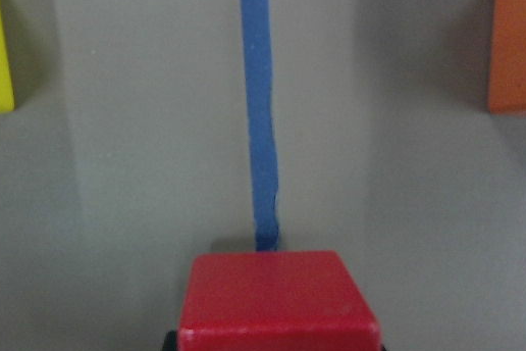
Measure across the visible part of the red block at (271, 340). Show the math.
Real size ≈ 5.0 cm
Edges: (178, 340), (379, 340)
Size in the image = 379 - 178 = 201 px
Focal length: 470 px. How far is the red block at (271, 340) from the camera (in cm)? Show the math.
Depth = focal length × real size / size in the image = 470 × 5.0 / 201 = 11.7 cm
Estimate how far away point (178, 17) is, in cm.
16.6
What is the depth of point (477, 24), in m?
0.170
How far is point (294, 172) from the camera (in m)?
0.172
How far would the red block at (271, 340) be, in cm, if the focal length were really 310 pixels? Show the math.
Depth = focal length × real size / size in the image = 310 × 5.0 / 201 = 7.7 cm
